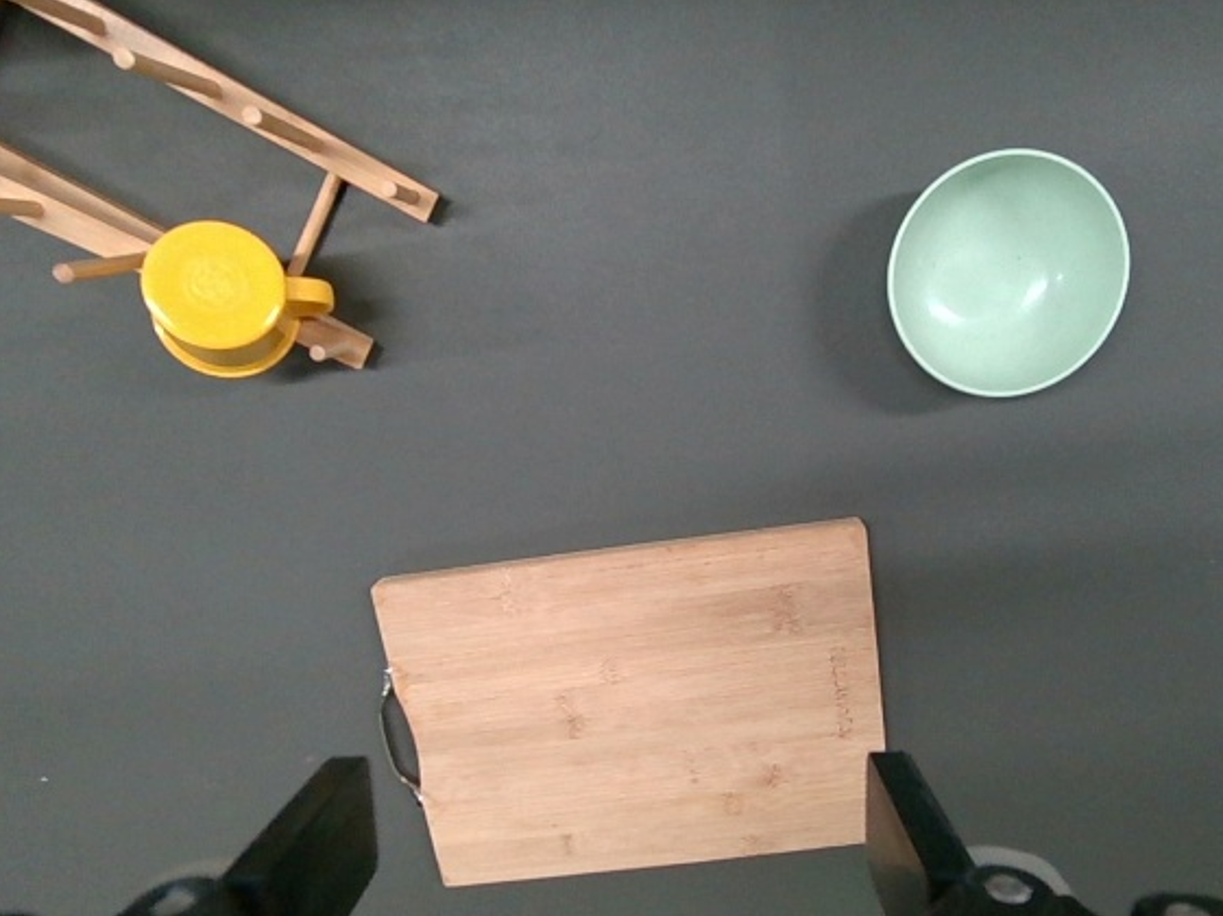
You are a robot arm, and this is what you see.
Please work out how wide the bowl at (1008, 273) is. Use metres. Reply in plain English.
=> Side to side, the width of the bowl at (1008, 273) is about 0.136 metres.
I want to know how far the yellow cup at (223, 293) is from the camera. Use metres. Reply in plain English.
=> Seen from the camera, the yellow cup at (223, 293) lies at a depth of 0.434 metres.
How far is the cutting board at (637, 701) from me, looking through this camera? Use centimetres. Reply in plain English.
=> Relative to the camera, the cutting board at (637, 701) sits at a depth of 58.2 centimetres.
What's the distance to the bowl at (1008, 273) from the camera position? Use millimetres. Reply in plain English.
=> Relative to the camera, the bowl at (1008, 273) sits at a depth of 514 millimetres.
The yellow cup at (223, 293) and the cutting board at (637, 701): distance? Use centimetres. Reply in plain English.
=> Straight-line distance, the yellow cup at (223, 293) to the cutting board at (637, 701): 35.5 centimetres.
